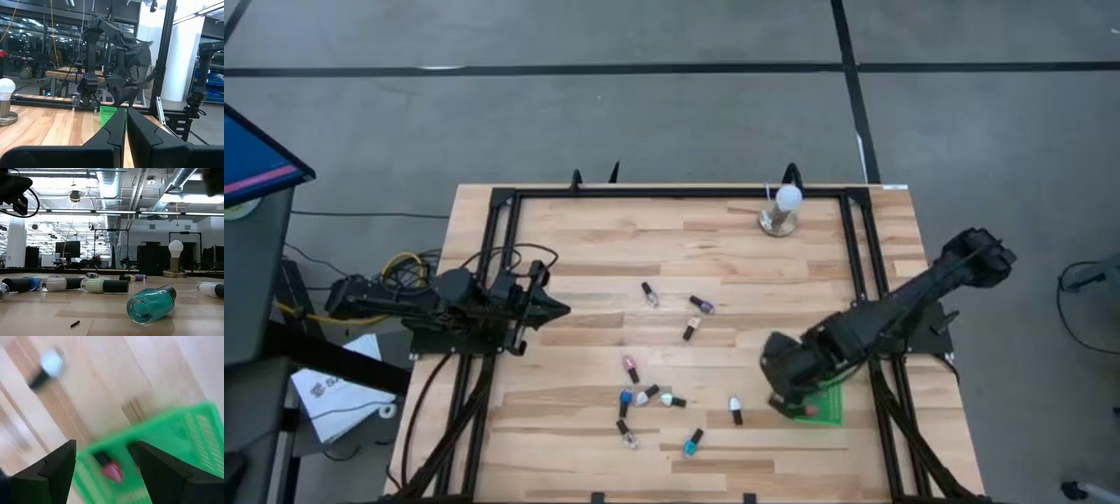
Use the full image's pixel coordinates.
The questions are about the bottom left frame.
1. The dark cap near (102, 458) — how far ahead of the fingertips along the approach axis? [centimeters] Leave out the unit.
8.2
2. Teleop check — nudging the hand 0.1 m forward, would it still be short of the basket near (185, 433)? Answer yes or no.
No
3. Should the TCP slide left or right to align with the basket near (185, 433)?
right
